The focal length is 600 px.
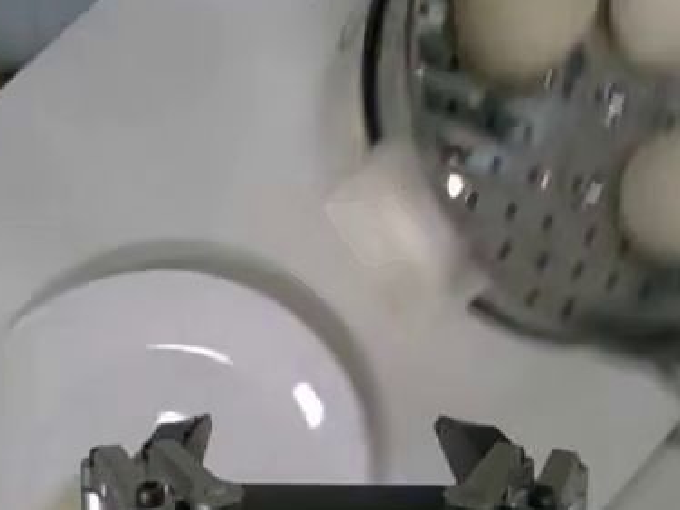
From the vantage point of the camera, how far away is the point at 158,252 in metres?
0.446

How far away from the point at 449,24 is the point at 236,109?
185mm

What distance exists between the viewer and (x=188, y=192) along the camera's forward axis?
45.3 centimetres

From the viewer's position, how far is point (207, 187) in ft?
1.495

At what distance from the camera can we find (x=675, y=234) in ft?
1.157

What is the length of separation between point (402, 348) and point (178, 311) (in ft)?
0.604

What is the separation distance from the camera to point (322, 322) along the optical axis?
47.8 centimetres

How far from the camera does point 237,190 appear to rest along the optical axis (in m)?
0.462

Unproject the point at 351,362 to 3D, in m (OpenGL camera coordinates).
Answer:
(0.008, -0.088, -0.484)

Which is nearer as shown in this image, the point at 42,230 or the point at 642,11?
the point at 642,11

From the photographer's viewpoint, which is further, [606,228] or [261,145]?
[261,145]

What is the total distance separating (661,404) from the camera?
55.9cm

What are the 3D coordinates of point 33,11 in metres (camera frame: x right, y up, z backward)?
(-0.466, 0.368, -0.897)

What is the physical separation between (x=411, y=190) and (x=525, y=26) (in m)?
0.107

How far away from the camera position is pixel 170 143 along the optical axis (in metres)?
0.449

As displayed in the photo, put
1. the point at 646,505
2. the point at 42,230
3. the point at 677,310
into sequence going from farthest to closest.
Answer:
the point at 646,505, the point at 42,230, the point at 677,310

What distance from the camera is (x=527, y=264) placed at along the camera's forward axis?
360 millimetres

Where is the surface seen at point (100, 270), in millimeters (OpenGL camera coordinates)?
(-179, -12, -435)

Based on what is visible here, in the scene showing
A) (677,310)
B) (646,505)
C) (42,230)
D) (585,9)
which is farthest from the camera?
(646,505)

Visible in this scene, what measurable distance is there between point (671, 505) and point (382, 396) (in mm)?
285

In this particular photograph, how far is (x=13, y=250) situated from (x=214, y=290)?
14.8cm

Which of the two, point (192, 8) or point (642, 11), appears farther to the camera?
point (192, 8)

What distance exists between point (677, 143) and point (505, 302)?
0.452 ft
